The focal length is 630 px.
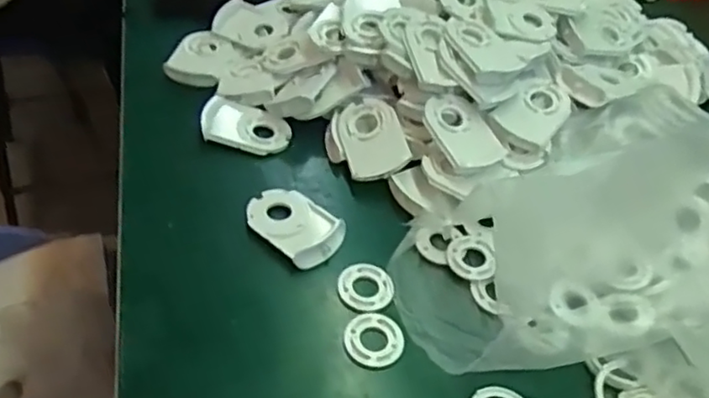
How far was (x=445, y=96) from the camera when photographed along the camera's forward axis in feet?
1.95

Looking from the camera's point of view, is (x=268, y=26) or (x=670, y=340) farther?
(x=268, y=26)

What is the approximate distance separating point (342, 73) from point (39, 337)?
0.73m

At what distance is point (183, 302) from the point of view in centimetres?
47.6

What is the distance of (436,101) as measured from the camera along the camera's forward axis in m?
0.58

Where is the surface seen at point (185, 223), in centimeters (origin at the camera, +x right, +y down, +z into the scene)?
(-13.8, 2.0, 51.4)

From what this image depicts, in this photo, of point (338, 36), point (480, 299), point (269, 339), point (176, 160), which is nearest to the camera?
point (269, 339)

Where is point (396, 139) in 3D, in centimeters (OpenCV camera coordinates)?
(3.9, -5.5, 58.6)

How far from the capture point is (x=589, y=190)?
1.767 feet

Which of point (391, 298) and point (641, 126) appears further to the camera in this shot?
point (641, 126)

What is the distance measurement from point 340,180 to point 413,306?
0.511 ft

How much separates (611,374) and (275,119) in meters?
0.38

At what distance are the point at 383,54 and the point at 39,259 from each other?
32.91 inches

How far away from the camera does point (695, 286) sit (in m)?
0.50

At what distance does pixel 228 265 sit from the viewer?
499mm

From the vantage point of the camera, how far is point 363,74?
638mm

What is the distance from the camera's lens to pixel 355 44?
0.63 m

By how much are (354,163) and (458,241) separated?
123mm

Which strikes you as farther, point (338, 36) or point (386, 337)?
point (338, 36)

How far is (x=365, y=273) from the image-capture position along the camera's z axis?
0.51 meters

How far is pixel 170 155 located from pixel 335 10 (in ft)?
0.77

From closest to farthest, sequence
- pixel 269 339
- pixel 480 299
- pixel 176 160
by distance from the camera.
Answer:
pixel 269 339, pixel 480 299, pixel 176 160

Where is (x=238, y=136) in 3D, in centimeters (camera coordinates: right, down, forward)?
(-11.1, -6.0, 60.5)
